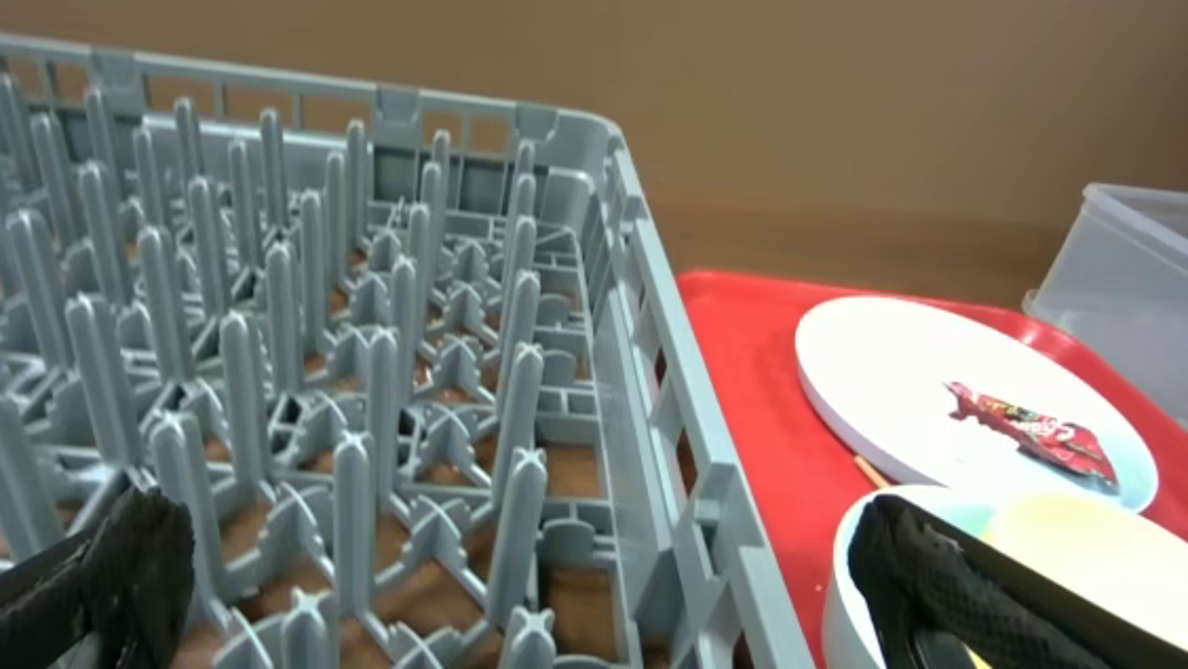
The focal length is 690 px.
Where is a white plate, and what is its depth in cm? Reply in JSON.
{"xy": [885, 345], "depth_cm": 44.1}
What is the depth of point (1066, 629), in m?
0.06
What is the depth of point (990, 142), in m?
0.64
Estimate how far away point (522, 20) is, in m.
0.56
